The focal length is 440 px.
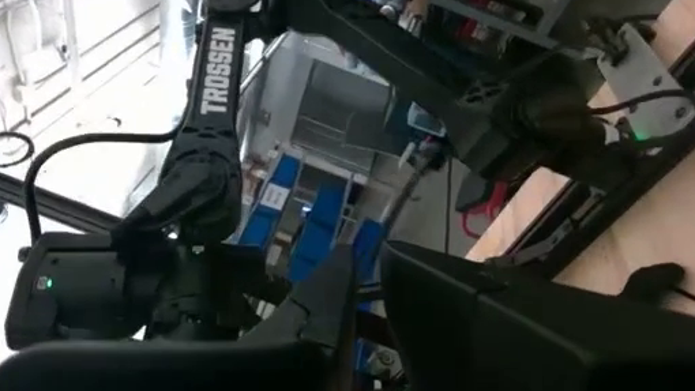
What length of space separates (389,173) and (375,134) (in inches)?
65.61

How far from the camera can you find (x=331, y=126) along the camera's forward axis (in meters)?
4.492

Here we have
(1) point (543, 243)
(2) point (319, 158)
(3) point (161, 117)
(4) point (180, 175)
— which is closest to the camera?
(4) point (180, 175)

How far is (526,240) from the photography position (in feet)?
1.758

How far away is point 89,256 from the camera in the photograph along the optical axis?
0.917 feet

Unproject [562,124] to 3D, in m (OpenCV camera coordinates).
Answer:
(0.186, -0.062, 0.389)

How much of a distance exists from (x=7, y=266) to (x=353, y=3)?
3534mm

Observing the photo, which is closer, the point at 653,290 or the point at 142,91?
the point at 653,290

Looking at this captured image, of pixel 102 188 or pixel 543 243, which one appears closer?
pixel 543 243

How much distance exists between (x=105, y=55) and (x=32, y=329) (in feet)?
12.108

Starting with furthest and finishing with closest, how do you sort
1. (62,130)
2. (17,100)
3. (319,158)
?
(319,158) → (62,130) → (17,100)

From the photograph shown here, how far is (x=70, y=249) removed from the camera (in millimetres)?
281

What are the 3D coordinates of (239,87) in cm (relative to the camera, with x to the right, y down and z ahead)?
(-9.3, -9.2, 36.9)

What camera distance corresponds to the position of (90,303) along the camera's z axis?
10.73 inches

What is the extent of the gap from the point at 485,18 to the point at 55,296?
2.127m

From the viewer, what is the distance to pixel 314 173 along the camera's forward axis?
4778 mm

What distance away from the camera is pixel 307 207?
4.530 metres

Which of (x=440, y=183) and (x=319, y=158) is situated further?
(x=319, y=158)

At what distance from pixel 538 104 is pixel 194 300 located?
323 millimetres

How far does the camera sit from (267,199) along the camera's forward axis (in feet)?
13.649

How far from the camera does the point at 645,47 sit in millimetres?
443

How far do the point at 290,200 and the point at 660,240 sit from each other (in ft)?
13.505

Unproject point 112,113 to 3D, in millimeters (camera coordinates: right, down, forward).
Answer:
(-2002, -696, 3626)
